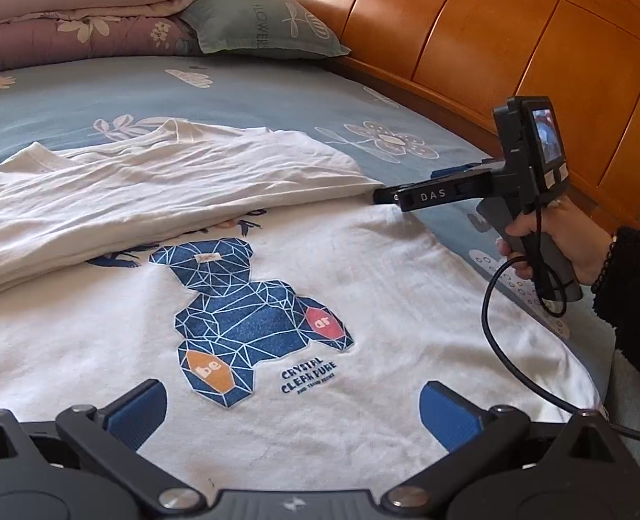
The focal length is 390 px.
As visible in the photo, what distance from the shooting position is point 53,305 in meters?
0.17

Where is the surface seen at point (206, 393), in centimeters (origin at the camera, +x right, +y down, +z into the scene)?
(-5.2, 6.1, 16.5)

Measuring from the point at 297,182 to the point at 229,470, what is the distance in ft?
0.82

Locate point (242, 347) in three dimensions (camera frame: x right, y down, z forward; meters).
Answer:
(-0.040, 0.045, 0.194)

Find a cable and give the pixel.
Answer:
[505, 360]

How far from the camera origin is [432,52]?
0.86 metres

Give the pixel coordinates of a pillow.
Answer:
[261, 23]

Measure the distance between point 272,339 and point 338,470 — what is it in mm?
79

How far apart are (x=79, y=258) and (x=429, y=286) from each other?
0.25 metres

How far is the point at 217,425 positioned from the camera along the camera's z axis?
0.15 m

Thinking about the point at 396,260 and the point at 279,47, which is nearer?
the point at 396,260

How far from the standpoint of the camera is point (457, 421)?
110 mm

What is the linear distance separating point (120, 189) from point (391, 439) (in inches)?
10.27

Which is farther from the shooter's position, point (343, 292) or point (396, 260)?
point (396, 260)

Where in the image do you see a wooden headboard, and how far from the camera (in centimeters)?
(507, 44), 74.0 centimeters

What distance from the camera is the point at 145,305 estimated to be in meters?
0.20

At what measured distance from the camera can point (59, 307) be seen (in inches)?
6.90

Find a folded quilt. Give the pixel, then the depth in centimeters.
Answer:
(36,7), 51.8 centimeters

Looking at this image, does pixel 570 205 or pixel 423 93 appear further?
pixel 423 93

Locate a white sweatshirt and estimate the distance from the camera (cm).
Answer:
(89,373), 15.2 cm

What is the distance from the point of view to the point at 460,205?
47.2 centimetres

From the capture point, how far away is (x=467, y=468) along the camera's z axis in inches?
2.65
